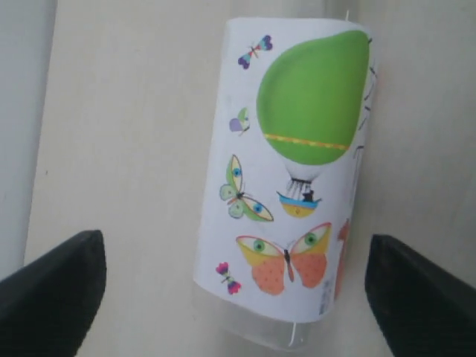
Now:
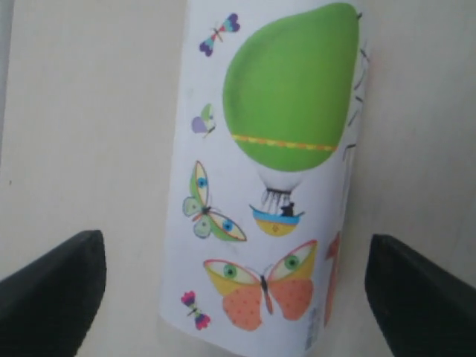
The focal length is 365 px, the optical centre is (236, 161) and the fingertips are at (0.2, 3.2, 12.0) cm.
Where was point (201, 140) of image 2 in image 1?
[237, 138]
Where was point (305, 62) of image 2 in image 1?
[325, 76]
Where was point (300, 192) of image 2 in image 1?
[318, 182]
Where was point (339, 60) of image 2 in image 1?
[353, 76]
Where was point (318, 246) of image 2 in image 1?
[332, 228]
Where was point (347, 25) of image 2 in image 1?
[360, 48]
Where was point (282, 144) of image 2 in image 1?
[305, 142]
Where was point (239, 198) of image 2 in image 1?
[269, 186]
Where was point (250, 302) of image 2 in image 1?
[275, 271]
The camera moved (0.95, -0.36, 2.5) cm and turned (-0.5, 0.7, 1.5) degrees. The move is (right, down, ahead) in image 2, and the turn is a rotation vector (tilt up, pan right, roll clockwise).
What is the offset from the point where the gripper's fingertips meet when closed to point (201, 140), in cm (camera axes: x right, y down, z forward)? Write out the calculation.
Match in image 1: (237, 138)
Lens distortion: small
Without the rotation = (237, 138) rotated by (0.5, -0.7, -1.5) degrees = (232, 135)
Parallax in x = 232 - 201 = 31 px
Pixels from centre = 232 - 236 = -4 px
Depth = (focal length * move right - pixels from centre * move ahead) / parallax = (365 * 0.95 - (-4) * 2.5) / 31 = (346.75 - (-10)) / 31 = 356.75 / 31 = 11.5 cm
Right of the camera = (x - centre x) * depth / focal length = (201 - 236) * 11.5 / 365 = -1.1 cm
Down from the camera = (y - centre y) * depth / focal length = (140 - 161) * 11.5 / 365 = -0.7 cm
Offset = (right, down, depth) - fingertips = (-1.1, -0.7, 11.5) - (0.2, 3.2, 12.0) = (-1.3, -3.9, -0.5) cm
Between the fingers? no
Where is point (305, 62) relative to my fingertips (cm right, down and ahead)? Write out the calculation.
Match in image 1: (325, 76)
Lens distortion: small
Without the rotation = (325, 76) rotated by (0.5, -0.7, -1.5) degrees = (318, 71)
Parallax in x = 318 - 305 = 13 px
Pixels from centre = 318 - 236 = 82 px
Depth = (focal length * move right - pixels from centre * move ahead) / parallax = (365 * 0.95 - 82 * 2.5) / 13 = (346.75 - 205) / 13 = 141.75 / 13 = 10.9 cm
Right of the camera = (x - centre x) * depth / focal length = (305 - 236) * 10.9 / 365 = 2.1 cm
Down from the camera = (y - centre y) * depth / focal length = (62 - 161) * 10.9 / 365 = -3.0 cm
Offset = (right, down, depth) - fingertips = (2.1, -3.0, 10.9) - (0.2, 3.2, 12.0) = (1.9, -6.2, -1.1) cm
Between the fingers? no
